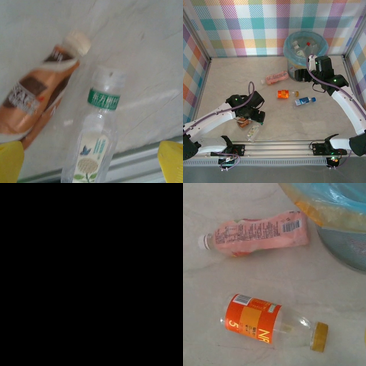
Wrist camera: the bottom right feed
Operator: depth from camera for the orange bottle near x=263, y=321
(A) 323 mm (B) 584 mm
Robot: (A) 323 mm
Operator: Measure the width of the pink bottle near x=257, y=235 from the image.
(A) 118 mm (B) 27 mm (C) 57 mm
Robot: (C) 57 mm
